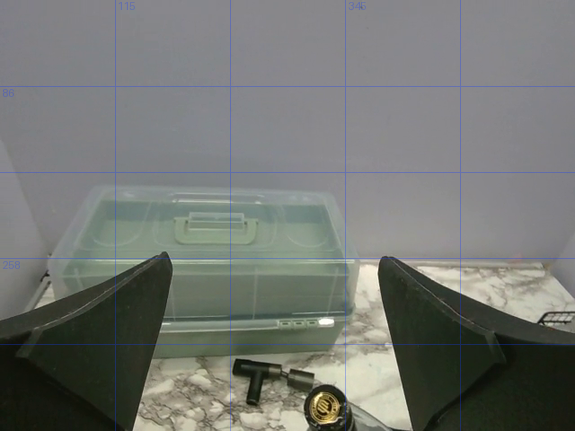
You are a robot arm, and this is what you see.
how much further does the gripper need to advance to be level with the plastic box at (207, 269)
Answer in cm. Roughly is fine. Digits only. 16
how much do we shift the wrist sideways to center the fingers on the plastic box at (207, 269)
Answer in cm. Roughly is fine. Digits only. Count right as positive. -10
